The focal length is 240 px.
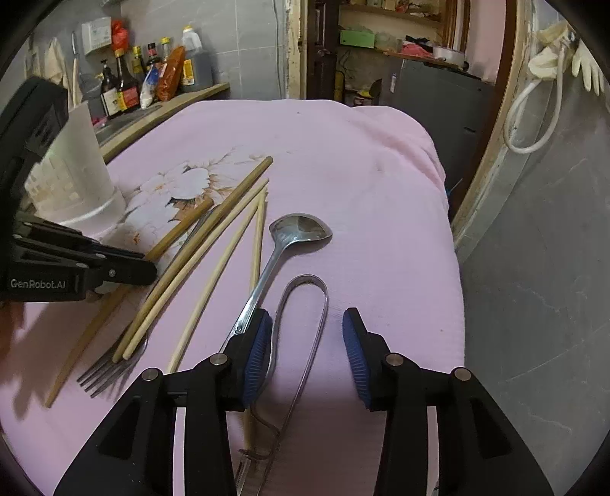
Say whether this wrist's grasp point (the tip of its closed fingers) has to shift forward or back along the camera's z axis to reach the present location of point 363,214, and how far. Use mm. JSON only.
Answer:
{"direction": "forward", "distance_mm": 50}

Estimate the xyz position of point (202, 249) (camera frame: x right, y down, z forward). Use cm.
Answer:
(-7.3, -0.4, 16.1)

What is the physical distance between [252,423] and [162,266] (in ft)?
0.408

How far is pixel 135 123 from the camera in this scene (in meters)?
0.416

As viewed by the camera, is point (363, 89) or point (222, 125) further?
point (363, 89)

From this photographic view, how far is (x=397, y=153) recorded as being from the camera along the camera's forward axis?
238 mm

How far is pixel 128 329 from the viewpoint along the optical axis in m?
0.120

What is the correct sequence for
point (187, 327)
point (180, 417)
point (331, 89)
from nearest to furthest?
1. point (180, 417)
2. point (187, 327)
3. point (331, 89)

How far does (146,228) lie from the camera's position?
172 mm

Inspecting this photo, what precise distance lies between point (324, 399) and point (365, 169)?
203mm

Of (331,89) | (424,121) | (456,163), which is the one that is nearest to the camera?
(424,121)

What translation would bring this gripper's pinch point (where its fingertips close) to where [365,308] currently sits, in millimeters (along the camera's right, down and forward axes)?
(35, -6, 0)

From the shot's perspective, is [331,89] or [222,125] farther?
[331,89]

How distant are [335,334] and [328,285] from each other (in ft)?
0.104

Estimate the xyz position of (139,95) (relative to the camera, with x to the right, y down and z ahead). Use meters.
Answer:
(-0.563, -0.551, 0.519)

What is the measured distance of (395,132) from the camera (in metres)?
0.260

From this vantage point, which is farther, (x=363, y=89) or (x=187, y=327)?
(x=363, y=89)

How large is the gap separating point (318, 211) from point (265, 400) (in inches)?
5.47

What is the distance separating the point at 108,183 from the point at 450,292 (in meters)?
0.317

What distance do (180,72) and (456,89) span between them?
108.5 cm

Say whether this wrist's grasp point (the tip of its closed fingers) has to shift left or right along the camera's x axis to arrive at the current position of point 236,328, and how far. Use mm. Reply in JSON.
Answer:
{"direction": "left", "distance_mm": 38}

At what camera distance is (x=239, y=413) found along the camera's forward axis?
0.094 meters

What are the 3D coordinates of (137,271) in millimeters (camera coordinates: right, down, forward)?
(-114, 11, 132)

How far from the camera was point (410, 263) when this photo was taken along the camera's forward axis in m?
0.148

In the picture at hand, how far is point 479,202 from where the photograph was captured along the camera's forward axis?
27.11 inches

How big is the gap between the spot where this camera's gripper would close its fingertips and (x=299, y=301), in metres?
0.011

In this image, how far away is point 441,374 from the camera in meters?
0.069
